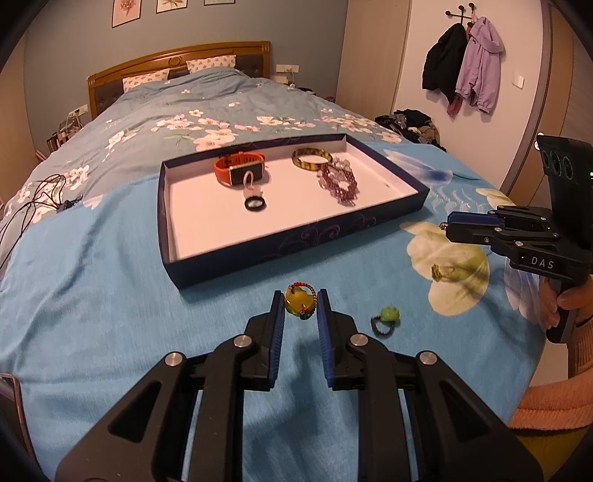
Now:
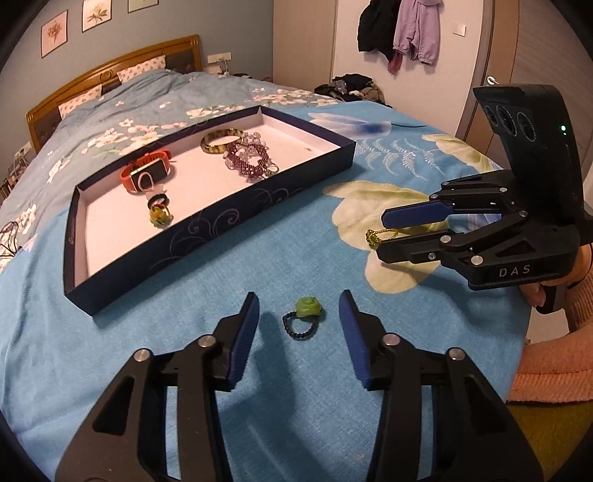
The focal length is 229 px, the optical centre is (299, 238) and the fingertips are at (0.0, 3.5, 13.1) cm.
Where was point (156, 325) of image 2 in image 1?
[258, 309]
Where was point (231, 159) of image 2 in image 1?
[325, 179]
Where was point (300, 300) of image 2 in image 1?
[386, 308]
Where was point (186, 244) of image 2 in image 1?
[292, 246]
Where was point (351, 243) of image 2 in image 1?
[419, 272]
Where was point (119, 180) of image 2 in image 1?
[210, 169]
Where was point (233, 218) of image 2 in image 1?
[333, 233]
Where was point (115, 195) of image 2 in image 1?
[204, 182]
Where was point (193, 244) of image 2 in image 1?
[296, 248]
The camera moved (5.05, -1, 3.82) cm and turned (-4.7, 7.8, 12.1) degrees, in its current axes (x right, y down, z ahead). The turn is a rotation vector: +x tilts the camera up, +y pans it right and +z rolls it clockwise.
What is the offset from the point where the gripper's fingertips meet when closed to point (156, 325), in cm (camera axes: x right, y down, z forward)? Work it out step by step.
In image 1: (258, 309)
Lens distortion: too large to triangulate
Depth by eye ≈ 11.8 cm
Right of the camera ≈ -9.1 cm
Down from the camera ≈ 5.6 cm
From the fingertips = (right, down, depth) - fingertips = (-9.1, 5.6, 11.8) - (0.0, 3.5, 13.1) = (-9.1, 2.1, -1.3) cm
Would closing now pinch that exact spot? no
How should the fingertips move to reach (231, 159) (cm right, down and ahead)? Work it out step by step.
In image 1: (325, 179)
Lens distortion: too large to triangulate
Depth by eye ≈ 22.8 cm
Right of the camera ≈ -7.3 cm
Down from the camera ≈ -8.6 cm
From the fingertips = (right, down, depth) - fingertips = (-7.3, -8.6, 22.8) - (0.0, 3.5, 13.1) = (-7.3, -12.1, 9.7) cm
Would closing now pinch that exact spot? no
